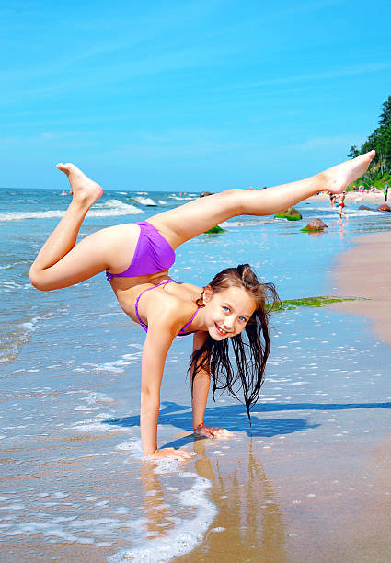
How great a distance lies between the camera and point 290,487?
2816 mm

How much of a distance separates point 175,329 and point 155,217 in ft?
2.75

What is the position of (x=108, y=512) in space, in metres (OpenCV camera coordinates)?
(-0.38, 1.01, 2.66)

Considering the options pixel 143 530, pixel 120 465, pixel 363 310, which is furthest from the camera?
pixel 363 310

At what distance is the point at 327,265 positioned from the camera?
1197 cm

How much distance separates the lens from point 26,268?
13.9 m

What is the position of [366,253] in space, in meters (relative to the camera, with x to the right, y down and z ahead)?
(3.83, -0.63, 13.65)

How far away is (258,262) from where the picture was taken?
13406mm

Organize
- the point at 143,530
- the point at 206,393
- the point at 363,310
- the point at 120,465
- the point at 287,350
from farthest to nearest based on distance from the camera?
the point at 363,310 > the point at 287,350 > the point at 206,393 > the point at 120,465 > the point at 143,530

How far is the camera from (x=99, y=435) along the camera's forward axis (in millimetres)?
3893

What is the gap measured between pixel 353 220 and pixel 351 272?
2269cm

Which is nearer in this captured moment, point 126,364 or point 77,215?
point 77,215

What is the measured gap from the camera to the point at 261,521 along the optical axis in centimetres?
247

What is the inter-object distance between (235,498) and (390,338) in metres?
3.34

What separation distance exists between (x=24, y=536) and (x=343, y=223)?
28.7 m

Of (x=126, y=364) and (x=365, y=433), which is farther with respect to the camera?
(x=126, y=364)

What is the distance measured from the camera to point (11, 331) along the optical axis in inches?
285

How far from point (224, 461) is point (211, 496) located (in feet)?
1.73

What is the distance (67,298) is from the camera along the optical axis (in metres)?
9.92

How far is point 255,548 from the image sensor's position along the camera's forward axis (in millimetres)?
2234

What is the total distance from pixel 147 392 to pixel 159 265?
0.86m

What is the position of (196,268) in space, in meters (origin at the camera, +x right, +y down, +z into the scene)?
(0.02, -0.29, 13.10)

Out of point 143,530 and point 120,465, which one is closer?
point 143,530
